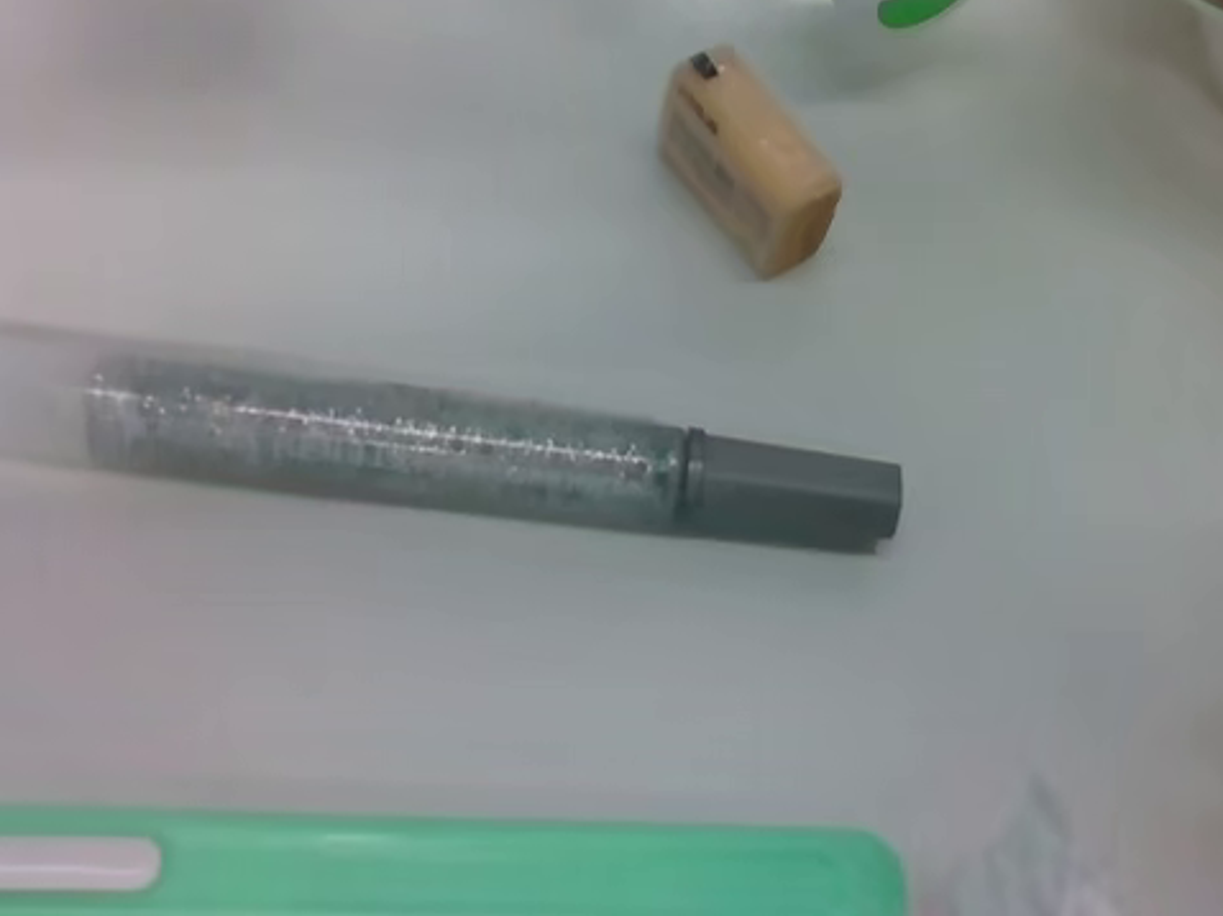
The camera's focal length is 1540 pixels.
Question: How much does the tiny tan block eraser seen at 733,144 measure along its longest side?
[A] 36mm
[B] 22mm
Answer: [A]

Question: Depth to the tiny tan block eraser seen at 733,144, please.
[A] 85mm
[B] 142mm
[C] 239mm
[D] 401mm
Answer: [C]

